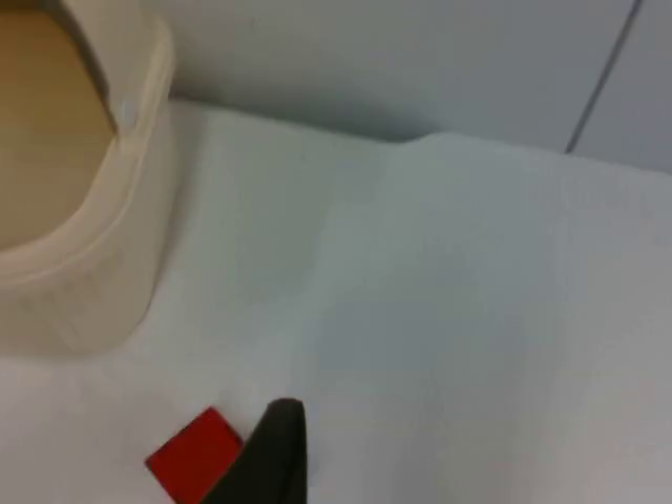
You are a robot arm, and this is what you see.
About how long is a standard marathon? About 42.2 kilometres
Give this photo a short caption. Red block on a white surface
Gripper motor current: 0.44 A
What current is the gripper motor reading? The gripper motor current reads 0.44 A.
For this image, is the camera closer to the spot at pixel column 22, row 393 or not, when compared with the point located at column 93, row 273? nope
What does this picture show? A pale surface with a cream-coloured container at the upper left and a red block near the bottom, partly hidden by a dark gripper finger.
